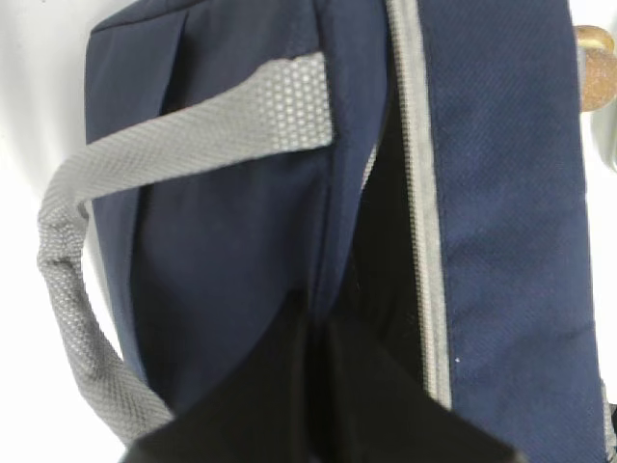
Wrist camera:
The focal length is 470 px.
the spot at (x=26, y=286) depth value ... 25cm
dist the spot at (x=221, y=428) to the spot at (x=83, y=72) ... 25cm
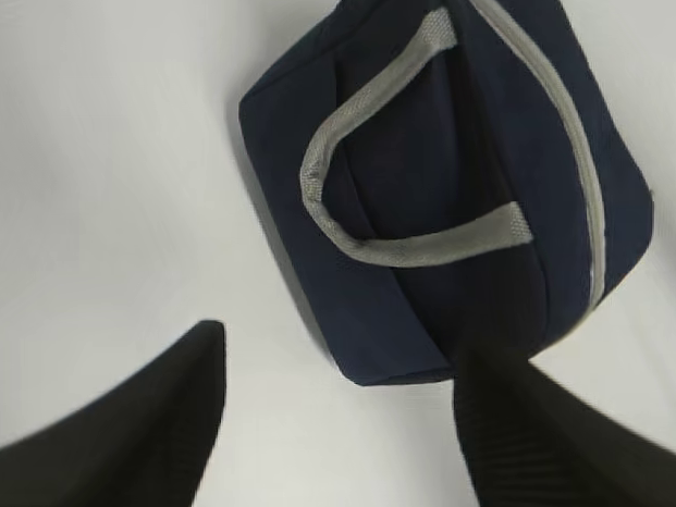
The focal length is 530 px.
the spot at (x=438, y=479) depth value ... 42cm
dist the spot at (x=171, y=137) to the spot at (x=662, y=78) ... 50cm
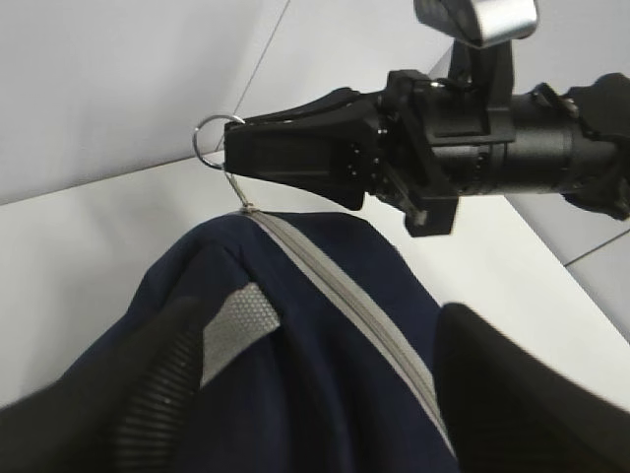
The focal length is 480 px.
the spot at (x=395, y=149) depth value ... 24cm
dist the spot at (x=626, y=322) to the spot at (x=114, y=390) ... 71cm
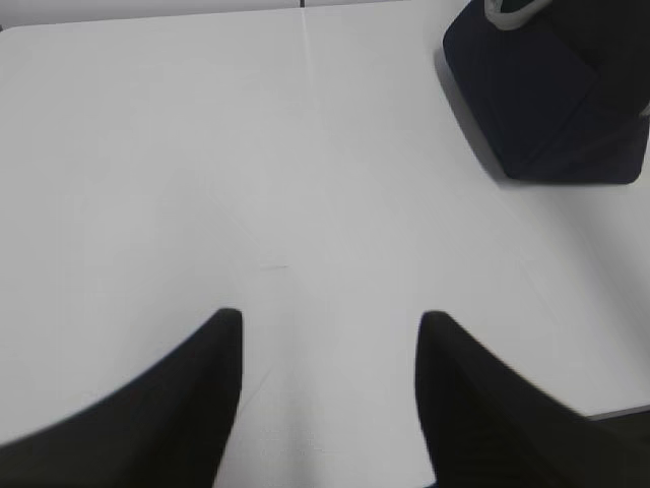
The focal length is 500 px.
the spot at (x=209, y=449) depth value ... 9cm
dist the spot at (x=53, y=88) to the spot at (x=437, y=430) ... 53cm
